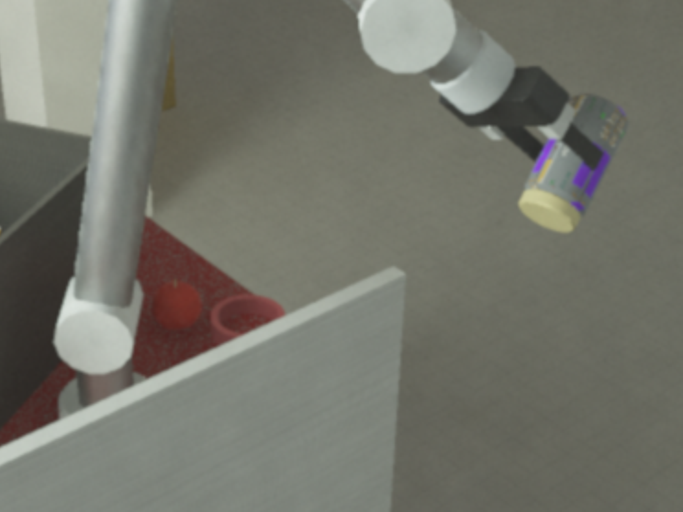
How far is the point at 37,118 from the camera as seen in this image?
2.838 metres

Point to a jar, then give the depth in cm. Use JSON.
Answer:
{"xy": [566, 171], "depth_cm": 120.4}

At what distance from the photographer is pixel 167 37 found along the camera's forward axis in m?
1.145

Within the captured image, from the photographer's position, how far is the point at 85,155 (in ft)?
4.990

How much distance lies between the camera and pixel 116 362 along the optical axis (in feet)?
4.290

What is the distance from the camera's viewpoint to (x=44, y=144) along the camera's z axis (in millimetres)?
1534
